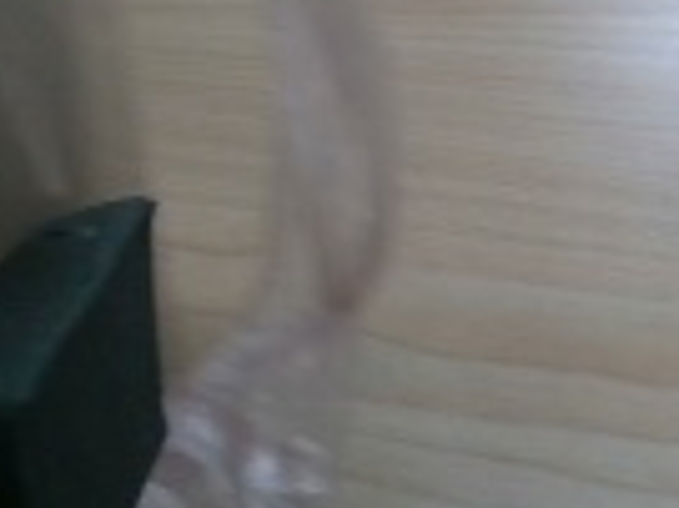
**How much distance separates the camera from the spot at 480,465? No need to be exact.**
Somewhere near 0.19 m.

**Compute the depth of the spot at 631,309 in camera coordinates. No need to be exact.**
0.21 m from the camera.

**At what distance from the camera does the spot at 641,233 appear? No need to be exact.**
Around 0.22 m.

